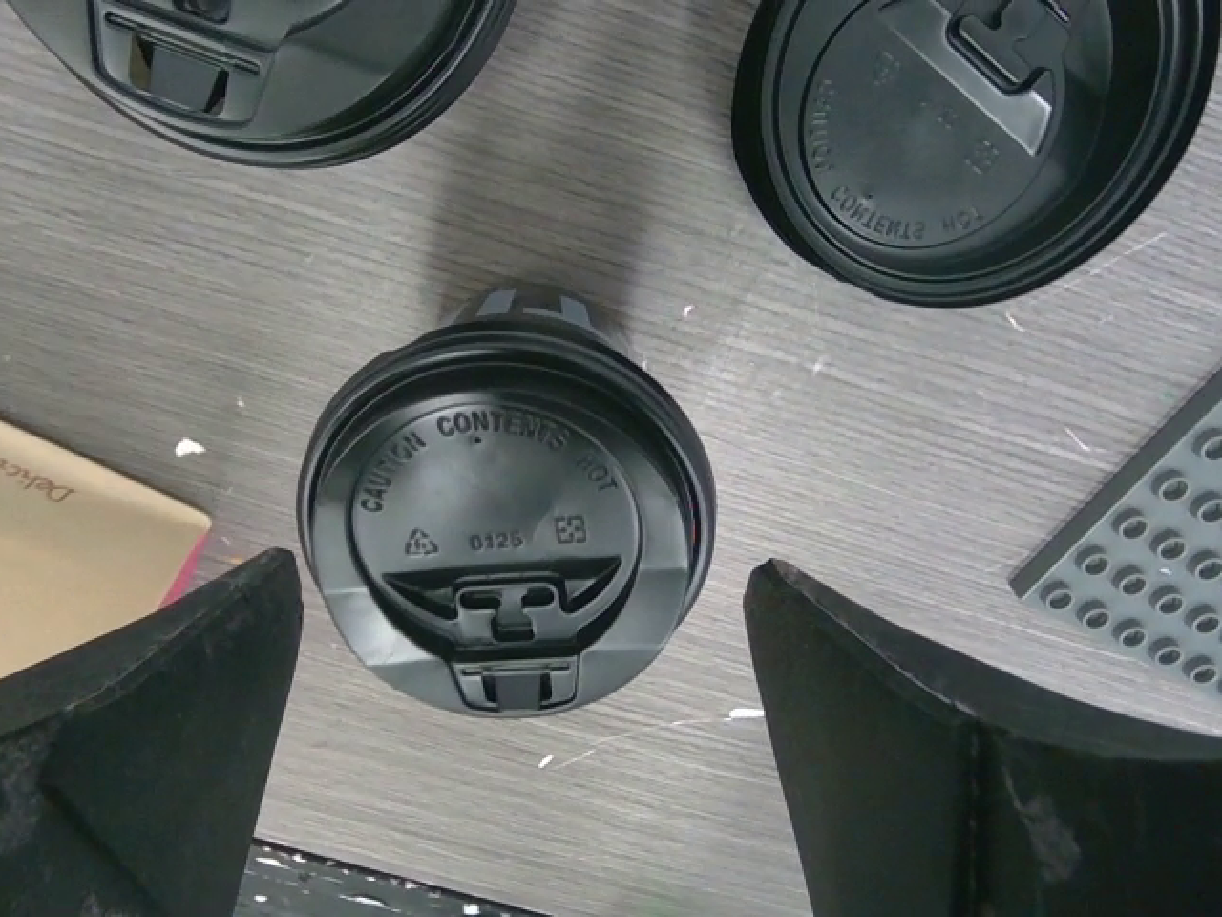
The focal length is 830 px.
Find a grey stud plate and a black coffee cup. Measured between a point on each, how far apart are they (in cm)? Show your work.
Grey stud plate: pixel (1198, 564), depth ≈ 26.4 cm
Black coffee cup: pixel (510, 491), depth ≈ 16.2 cm
Difference in the image plane ≈ 22.0 cm
Depth difference = 26.4 - 16.2 = 10.2 cm
Straight-line distance = √(difference in the image plane² + depth difference²) = √(22.0² + 10.2²) = 24.2 cm
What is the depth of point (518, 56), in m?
0.218
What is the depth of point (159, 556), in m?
0.279
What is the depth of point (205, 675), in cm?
10.4
